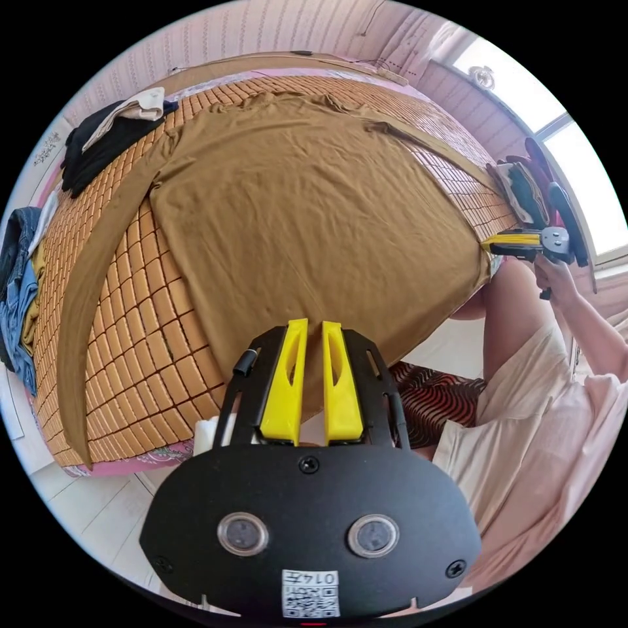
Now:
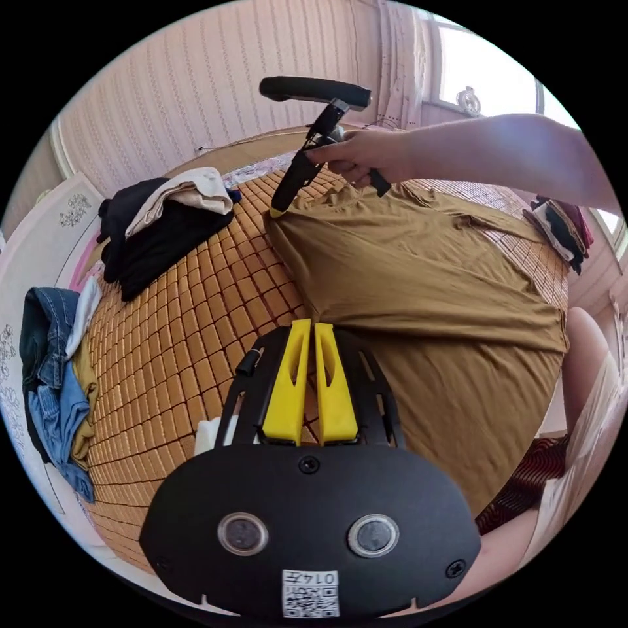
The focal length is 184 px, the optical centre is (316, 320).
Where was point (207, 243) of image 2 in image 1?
[137, 143]
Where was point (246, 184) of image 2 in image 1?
[190, 97]
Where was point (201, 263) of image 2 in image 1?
[127, 157]
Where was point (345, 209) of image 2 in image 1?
[250, 108]
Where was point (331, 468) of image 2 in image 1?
on the gripper
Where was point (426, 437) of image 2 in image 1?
[220, 259]
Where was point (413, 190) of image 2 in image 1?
[340, 101]
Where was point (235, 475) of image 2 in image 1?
on the gripper
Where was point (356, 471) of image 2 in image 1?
on the gripper
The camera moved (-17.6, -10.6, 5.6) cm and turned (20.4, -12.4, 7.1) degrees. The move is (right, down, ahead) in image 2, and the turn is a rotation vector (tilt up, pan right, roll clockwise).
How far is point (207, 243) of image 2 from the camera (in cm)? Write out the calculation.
In image 1: (137, 143)
Lens distortion: too large to triangulate
Depth ≈ 29.6 cm
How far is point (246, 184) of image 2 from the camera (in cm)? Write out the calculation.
In image 1: (190, 97)
Lens distortion: too large to triangulate
Depth ≈ 42.5 cm
